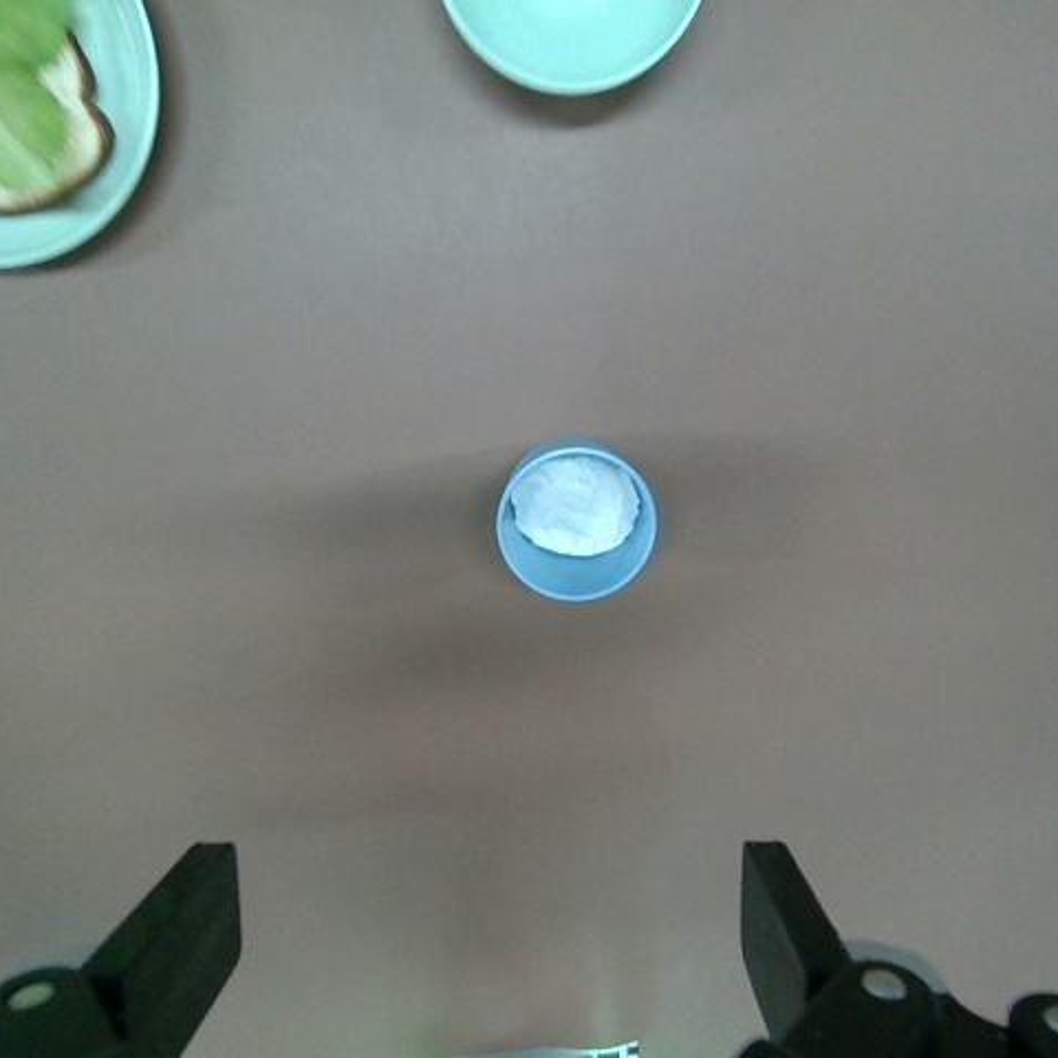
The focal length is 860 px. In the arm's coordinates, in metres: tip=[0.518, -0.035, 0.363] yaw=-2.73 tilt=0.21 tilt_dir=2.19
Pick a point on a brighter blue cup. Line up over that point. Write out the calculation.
Brighter blue cup: at (567, 578)
Where the gripper would land: (502, 463)
Gap right in the image ≈ 0.035 m
Gap up in the image ≈ -0.055 m
Image right, in the arm's axes = (cos(yaw), sin(yaw)) = (cos(-2.73), sin(-2.73)) = (-0.916, -0.400)
Image up, in the arm's axes = (-sin(yaw), cos(yaw)) = (0.400, -0.916)
Move = gap right × image right + gap up × image up = 0.035 × (-0.916, -0.400) + (-0.055) × (0.400, -0.916) = (-0.054, 0.036) m
Goal = tip + move = (0.518, -0.035) + (-0.054, 0.036) = (0.464, 0.001) m
Distance to move = √((-0.054)² + 0.036²) = 0.065 m
Lined up before the move (within 0.02 m)? 0.065 ≥ 0.02, so no
